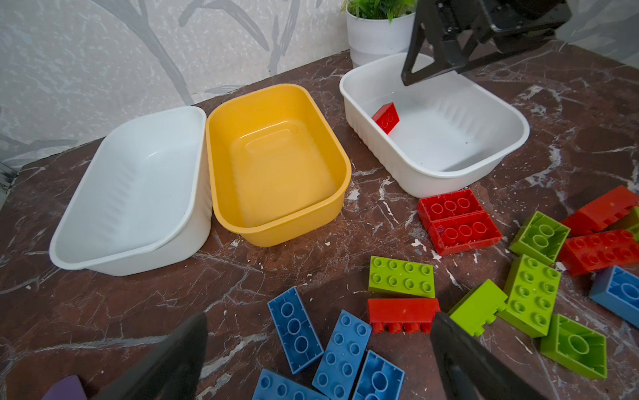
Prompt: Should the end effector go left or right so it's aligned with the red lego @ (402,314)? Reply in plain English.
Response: Measured against the claw, the red lego @ (402,314) lies right.

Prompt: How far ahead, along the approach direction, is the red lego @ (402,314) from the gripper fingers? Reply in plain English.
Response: The forward offset of the red lego @ (402,314) from the gripper's fingertips along the gripper's axis is 0.076m.

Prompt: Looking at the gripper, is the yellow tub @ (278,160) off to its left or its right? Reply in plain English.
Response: Aligning the TCP with the yellow tub requires a shift to the left.

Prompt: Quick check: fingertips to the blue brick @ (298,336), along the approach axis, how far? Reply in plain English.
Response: Ignoring sideways offset, the blue brick @ (298,336) is ahead of the fingertips along the approach axis by 0.078m.

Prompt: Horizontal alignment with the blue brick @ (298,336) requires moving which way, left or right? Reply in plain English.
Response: With respect to the fingers, the blue brick @ (298,336) is located on the left.

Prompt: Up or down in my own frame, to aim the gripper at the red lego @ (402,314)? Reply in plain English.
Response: For pointing at the red lego @ (402,314), the required vertical shift in gripper coordinates is down.

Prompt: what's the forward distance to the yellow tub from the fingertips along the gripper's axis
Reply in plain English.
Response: The approach-axis offset between the TCP and the yellow tub is 0.293m.

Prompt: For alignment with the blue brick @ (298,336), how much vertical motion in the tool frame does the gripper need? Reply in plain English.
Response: In the wrist camera image, the vertical offset of the blue brick @ (298,336) from the gripper's pointing line is 0.122m down.

